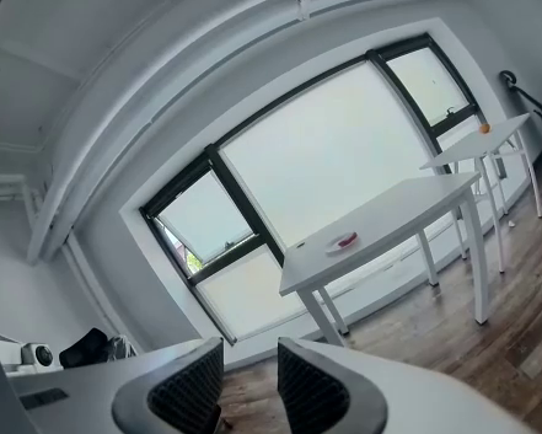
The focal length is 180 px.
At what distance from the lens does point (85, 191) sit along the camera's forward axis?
1.034m

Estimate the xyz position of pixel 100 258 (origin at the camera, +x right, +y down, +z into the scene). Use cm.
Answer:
(-157.9, 34.6, 127.1)

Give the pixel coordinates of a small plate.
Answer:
[343,241]

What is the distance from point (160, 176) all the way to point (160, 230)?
48.7 cm

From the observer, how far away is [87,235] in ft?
4.097

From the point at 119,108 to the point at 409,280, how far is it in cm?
223.9

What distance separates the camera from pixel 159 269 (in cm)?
127.2

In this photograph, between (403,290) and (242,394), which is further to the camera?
(403,290)

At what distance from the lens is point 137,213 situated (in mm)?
1338

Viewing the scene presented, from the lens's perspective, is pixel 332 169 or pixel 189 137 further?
pixel 332 169

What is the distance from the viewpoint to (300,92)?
4.215 ft

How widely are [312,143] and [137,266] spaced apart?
1679mm

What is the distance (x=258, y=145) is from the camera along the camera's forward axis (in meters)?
1.354

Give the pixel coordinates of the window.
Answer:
(332, 164)

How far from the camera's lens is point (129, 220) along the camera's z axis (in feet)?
4.033

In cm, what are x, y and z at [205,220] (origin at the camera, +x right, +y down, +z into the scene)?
(-52.4, 2.3, 144.0)

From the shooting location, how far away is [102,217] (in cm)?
121.2

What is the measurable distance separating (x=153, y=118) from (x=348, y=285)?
1902 millimetres

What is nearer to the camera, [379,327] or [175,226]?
[379,327]
